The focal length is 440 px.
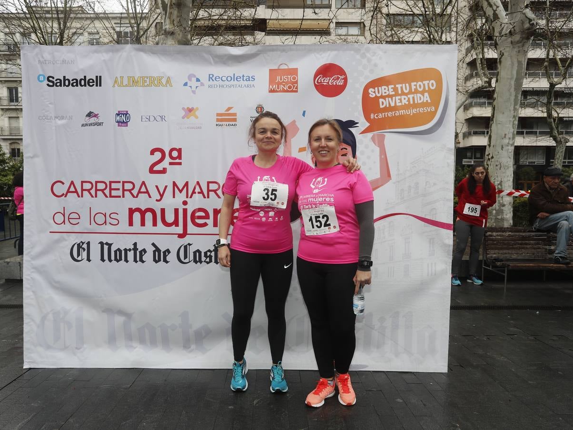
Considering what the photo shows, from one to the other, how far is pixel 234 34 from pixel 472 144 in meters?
33.0

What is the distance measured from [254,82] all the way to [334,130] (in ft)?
3.24

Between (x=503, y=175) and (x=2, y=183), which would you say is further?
(x=2, y=183)

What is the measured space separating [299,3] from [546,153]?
3024 cm

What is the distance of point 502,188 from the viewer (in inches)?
360

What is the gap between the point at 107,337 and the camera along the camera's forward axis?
375cm

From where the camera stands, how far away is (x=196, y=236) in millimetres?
3741

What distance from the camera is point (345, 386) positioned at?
3.17 metres

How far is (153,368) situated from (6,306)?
320cm

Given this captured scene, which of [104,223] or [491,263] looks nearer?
[104,223]

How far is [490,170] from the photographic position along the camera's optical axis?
9.44 m

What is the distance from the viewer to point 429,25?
13720 millimetres

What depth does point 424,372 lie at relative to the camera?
3726 millimetres

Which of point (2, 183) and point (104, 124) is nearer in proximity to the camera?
point (104, 124)

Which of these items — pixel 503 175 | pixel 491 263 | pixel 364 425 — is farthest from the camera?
pixel 503 175

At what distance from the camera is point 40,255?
3.71 m

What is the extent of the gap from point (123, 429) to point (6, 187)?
2134 centimetres

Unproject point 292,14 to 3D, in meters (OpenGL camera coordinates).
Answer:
(0.51, 17.62, -38.37)

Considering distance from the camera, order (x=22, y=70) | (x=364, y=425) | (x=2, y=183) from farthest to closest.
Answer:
(x=2, y=183)
(x=22, y=70)
(x=364, y=425)

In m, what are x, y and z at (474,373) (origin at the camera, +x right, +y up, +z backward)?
(1.59, -1.34, -3.74)

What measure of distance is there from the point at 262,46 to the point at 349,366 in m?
2.70

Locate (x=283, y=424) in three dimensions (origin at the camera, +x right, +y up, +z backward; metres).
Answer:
(-0.02, -1.37, -2.86)

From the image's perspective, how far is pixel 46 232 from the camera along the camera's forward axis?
3695 mm
